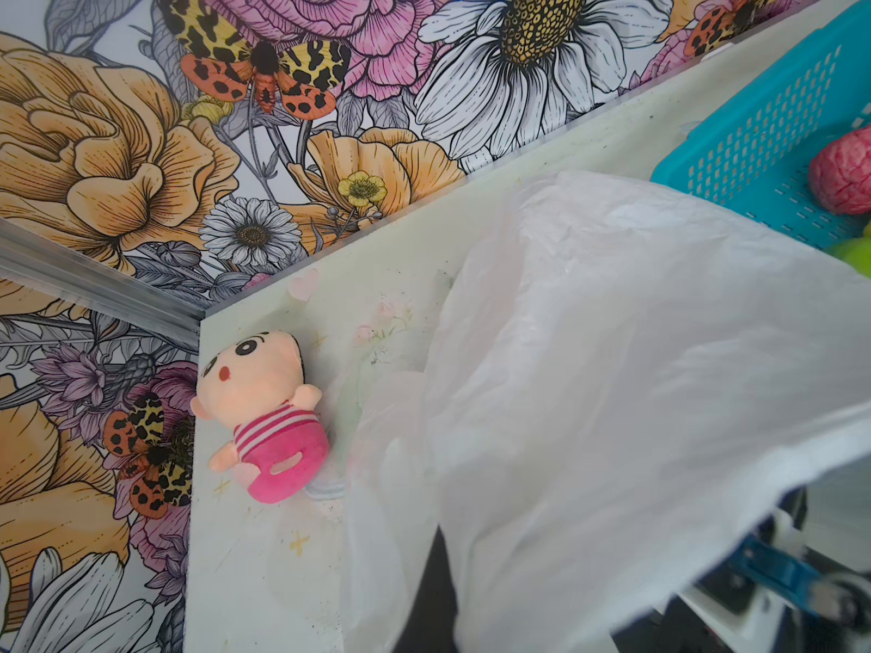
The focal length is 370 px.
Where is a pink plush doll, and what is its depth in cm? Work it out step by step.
Pixel: (255, 393)
Edge pixels: (226, 348), (296, 492)
Size in pixels = √((296 − 226)² + (492 − 348)²) = 160 px
Actual size ≈ 16.5 cm
Distance from the camera = focal length × actual size ÷ size in pixels = 370 × 16.5 ÷ 160 = 38.2 cm
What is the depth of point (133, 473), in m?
0.45
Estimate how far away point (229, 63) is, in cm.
34.9
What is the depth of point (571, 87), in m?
0.48
